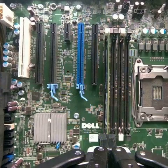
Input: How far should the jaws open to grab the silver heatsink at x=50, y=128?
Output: 0.046 metres
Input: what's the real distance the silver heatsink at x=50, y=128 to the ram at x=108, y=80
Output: 0.108 metres
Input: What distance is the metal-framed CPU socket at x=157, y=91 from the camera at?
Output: 0.210 metres
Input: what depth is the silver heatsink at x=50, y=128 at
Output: 0.199 metres
